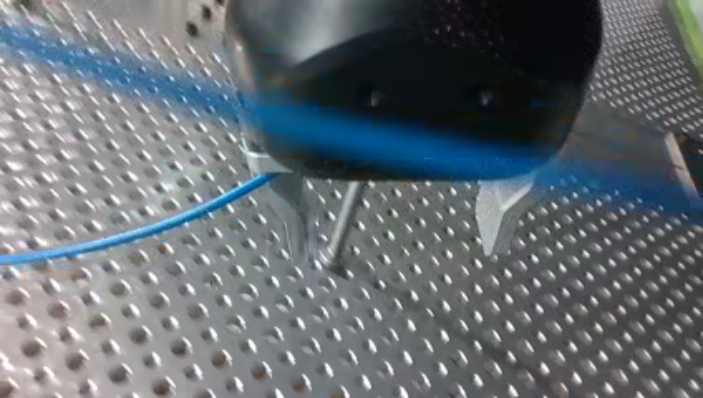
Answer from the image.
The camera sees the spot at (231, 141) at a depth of 0.34 m.
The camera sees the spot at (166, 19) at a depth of 0.41 m.
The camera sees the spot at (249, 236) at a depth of 0.30 m.
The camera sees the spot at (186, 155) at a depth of 0.32 m.
